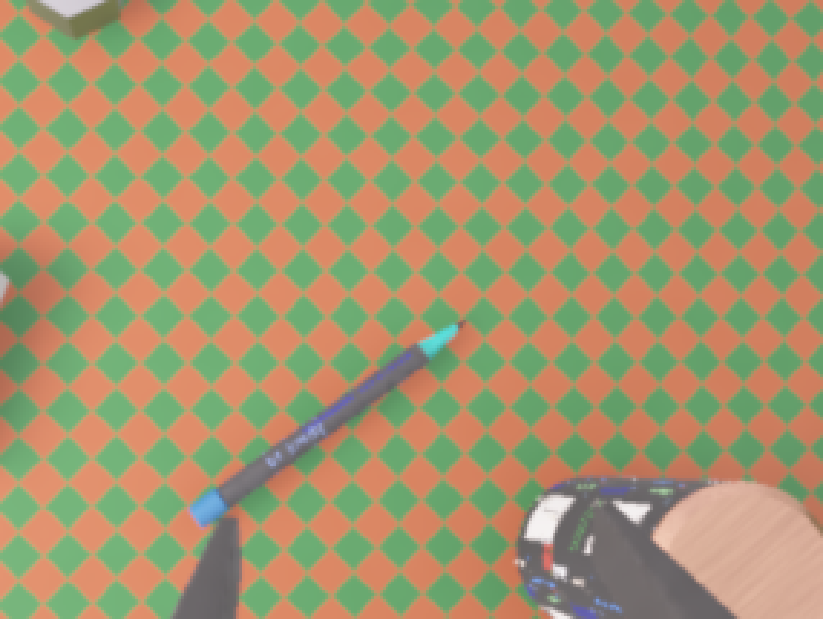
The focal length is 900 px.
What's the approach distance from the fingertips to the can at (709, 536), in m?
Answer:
0.129m
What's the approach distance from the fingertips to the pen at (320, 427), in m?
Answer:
0.236m
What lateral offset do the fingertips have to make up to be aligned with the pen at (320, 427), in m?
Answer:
0.007m to the left
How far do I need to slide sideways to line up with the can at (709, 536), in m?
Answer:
0.109m to the right
